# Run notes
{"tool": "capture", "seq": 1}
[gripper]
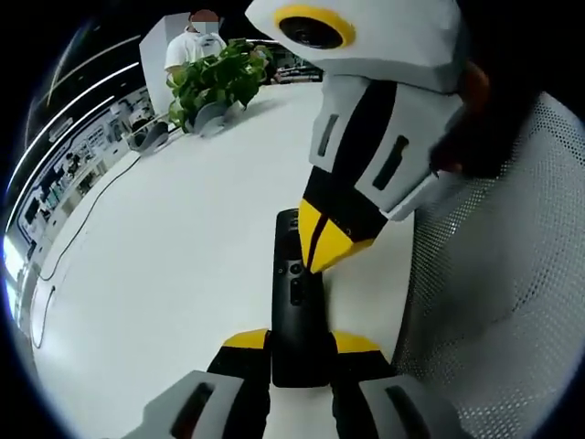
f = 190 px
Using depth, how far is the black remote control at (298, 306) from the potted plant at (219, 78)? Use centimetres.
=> 60.0 centimetres
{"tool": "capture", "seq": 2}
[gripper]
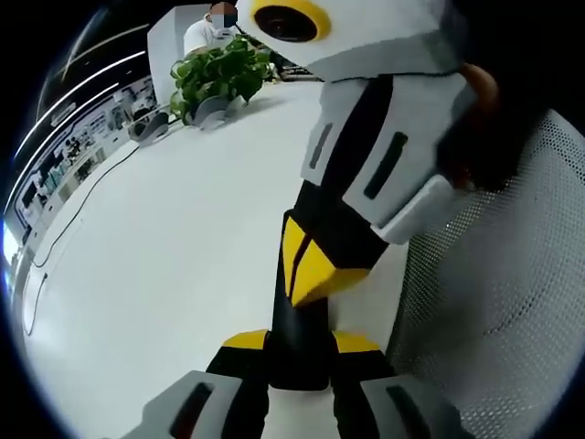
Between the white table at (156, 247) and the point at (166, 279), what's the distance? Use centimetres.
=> 5.0 centimetres
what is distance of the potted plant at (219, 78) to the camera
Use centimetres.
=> 37.2 centimetres
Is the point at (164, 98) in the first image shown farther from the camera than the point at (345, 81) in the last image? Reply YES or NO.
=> YES
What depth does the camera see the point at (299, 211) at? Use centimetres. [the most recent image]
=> 9.9 centimetres
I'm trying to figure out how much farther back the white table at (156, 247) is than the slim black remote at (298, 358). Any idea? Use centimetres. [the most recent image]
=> 8.4 centimetres
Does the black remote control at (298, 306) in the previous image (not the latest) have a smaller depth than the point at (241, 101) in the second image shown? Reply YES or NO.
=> YES
